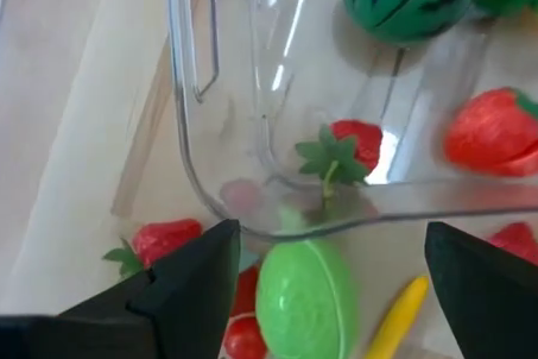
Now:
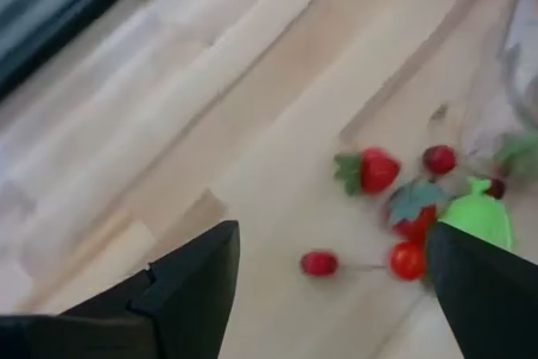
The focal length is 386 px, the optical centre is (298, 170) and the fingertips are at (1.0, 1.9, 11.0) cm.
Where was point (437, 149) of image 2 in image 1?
[230, 187]
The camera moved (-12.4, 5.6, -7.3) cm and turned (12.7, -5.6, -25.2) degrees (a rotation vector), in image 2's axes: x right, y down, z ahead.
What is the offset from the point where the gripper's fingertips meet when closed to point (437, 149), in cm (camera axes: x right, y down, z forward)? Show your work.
Same point in image 1: (230, 187)
Lens distortion: small
With the camera's turn undone = (230, 187) rotated by (-12.7, 5.6, 25.2) degrees = (247, 248)
Parallax in x = 247 − 437 = -190 px
Pixels from centre = 247 − 298 = -51 px
Depth = (focal length × move right − pixels from centre × move ahead) / parallax = (386 × (-12.4) − (-51) × (-7.3)) / (-190) = (-4786.4 − 372.3) / (-190) = -5158.7 / (-190) = 27.2 cm
Right of the camera = (x − centre x) × depth / focal length = (437 − 298) × 27.2 / 386 = 9.8 cm
Down from the camera = (y − centre y) × depth / focal length = (149 − 170) × 27.2 / 386 = -1.5 cm
Offset = (right, down, depth) − fingertips = (9.8, -1.5, 27.2) − (1.0, 1.9, 11.0) = (8.8, -3.4, 16.2) cm
Between the fingers? no
